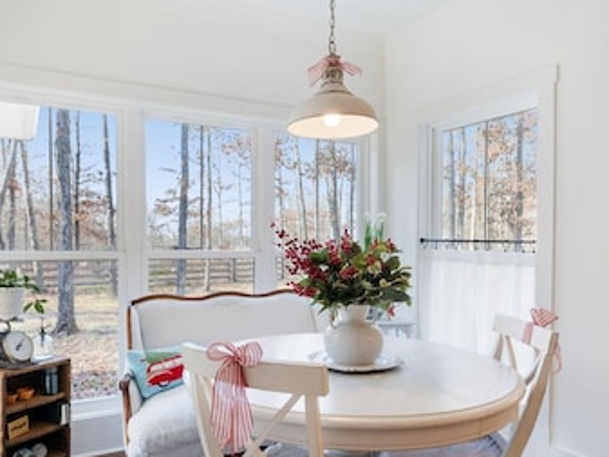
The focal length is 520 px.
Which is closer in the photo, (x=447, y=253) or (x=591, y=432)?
(x=591, y=432)

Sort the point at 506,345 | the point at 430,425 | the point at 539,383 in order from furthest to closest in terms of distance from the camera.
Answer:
the point at 506,345
the point at 539,383
the point at 430,425

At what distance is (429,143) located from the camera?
12.4ft

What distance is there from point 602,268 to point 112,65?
2.83 meters

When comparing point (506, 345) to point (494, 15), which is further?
point (494, 15)

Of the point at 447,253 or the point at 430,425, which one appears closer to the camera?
the point at 430,425

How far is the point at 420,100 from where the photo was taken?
3.75 m

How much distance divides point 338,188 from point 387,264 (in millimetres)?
2186

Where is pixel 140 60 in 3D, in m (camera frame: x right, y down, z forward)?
(-0.98, -0.99, 3.10)

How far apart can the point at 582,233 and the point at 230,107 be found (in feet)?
7.07

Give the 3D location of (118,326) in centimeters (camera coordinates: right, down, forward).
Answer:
(-113, 59, 307)

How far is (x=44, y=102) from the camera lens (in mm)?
2909

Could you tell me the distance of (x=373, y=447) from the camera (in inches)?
54.8

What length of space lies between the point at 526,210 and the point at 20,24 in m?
2.98

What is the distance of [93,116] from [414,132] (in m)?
2.14

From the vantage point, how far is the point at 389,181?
3997 millimetres

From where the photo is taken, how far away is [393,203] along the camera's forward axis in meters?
3.96

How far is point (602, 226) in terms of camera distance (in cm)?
266

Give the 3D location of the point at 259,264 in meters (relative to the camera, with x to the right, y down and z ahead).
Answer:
(-0.32, 0.26, 3.58)

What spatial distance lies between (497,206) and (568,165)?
56 centimetres

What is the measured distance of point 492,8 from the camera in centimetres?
327

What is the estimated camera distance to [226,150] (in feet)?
11.6

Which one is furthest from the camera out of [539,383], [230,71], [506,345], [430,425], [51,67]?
[230,71]
